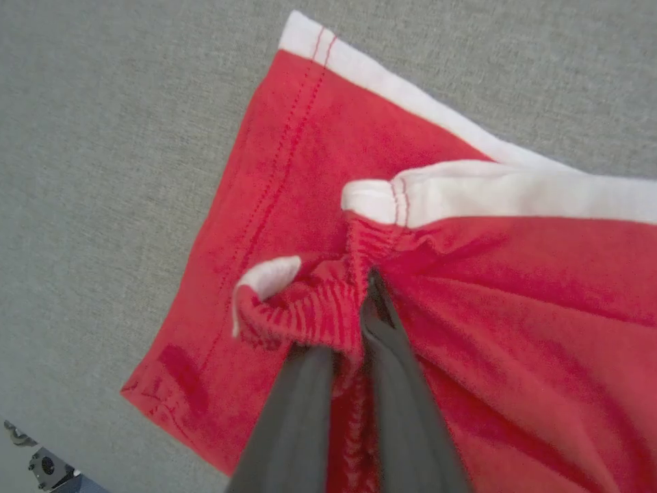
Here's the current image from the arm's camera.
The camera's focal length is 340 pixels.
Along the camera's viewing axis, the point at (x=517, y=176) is 11 cm out.
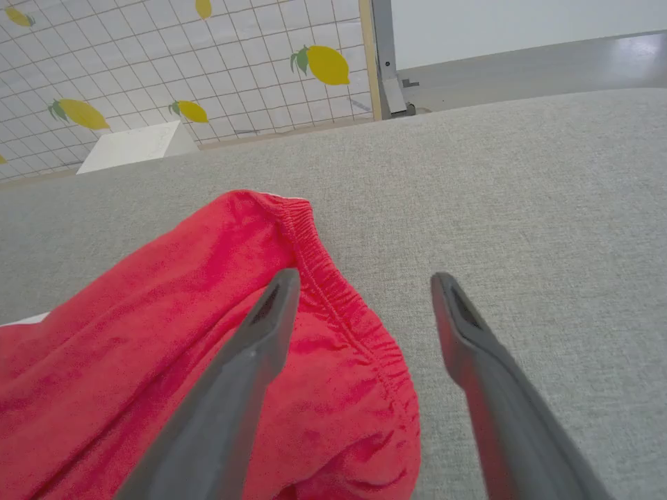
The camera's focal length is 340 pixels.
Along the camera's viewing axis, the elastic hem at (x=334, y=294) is 18 cm out.
